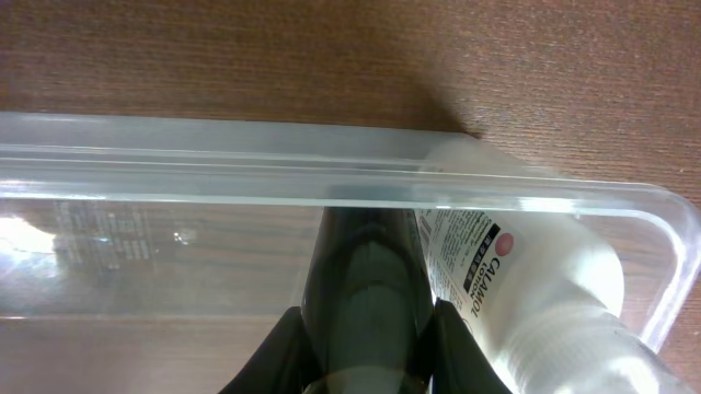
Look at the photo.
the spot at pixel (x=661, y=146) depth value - 181 millimetres.
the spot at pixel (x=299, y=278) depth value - 199 millimetres.
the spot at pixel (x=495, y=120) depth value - 170 millimetres.
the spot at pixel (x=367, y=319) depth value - 77 millimetres.
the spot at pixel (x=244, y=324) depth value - 209 millimetres.
